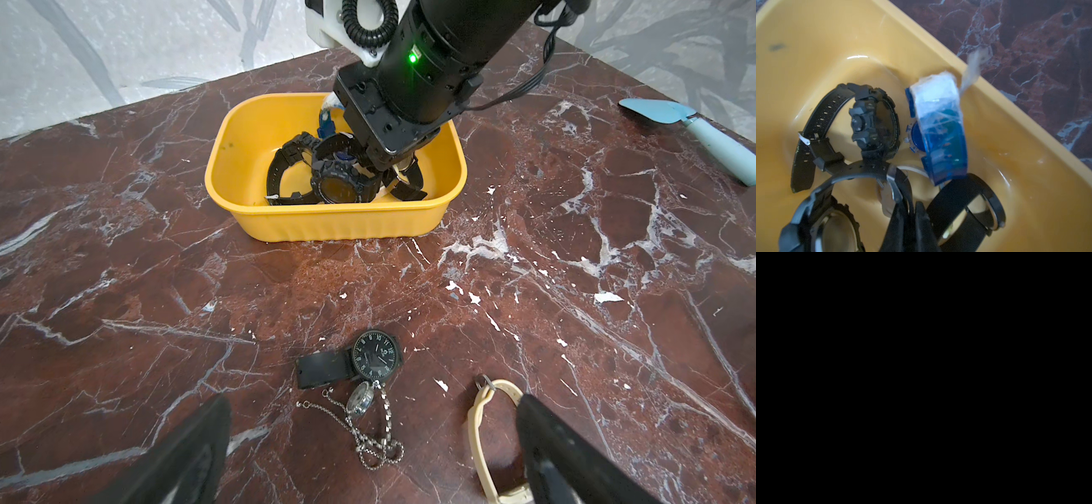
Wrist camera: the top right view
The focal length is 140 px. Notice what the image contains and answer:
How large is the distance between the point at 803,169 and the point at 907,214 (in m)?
0.108

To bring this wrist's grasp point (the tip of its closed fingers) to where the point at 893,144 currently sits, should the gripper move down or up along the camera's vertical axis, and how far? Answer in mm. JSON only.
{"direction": "up", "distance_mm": 37}

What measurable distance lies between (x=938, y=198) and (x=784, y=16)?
6.22 inches

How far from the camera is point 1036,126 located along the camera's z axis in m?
0.081

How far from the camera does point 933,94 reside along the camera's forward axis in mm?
69

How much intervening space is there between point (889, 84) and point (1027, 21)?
14.9 cm

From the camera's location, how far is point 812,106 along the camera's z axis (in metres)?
0.135

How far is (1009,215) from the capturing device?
0.135 metres

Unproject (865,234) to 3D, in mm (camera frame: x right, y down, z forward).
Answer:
(-57, 98, 131)

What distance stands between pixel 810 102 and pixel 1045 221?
0.724ft

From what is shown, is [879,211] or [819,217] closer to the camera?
[819,217]

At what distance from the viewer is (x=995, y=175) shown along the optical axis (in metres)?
0.139

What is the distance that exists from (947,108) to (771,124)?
155 millimetres

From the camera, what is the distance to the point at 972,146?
0.139m

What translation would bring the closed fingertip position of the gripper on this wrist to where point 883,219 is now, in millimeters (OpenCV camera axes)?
(-29, 34, 39)

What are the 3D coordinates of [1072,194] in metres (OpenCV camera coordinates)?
(0.083, 0.036, 0.090)

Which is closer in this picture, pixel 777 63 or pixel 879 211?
pixel 777 63

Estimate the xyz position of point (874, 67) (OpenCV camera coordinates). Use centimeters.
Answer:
(-5.1, -5.5, 13.8)

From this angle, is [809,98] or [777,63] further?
[809,98]

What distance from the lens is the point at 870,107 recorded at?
90mm

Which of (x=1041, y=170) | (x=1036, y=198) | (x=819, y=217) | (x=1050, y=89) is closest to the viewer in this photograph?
(x=819, y=217)

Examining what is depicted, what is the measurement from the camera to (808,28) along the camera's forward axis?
9.7 centimetres

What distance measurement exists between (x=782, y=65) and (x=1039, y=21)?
0.777 feet

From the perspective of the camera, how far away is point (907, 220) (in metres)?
0.077

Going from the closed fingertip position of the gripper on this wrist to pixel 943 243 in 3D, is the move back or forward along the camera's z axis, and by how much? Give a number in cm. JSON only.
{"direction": "forward", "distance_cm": 3.9}

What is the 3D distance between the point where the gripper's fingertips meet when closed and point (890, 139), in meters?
0.045

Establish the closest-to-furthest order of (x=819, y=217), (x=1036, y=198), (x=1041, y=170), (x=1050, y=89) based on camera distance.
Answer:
(x=819, y=217), (x=1041, y=170), (x=1036, y=198), (x=1050, y=89)
